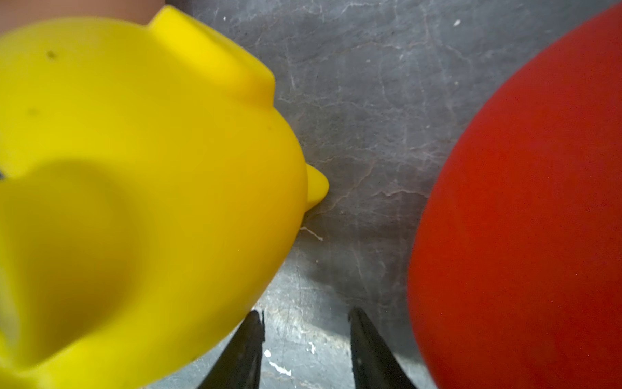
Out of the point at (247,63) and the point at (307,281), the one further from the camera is the point at (307,281).
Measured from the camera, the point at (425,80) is 4.6 inches away.
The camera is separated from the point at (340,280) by 4.9 inches.
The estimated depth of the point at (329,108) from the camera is 5.1 inches.
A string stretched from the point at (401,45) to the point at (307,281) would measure 5.0 inches.
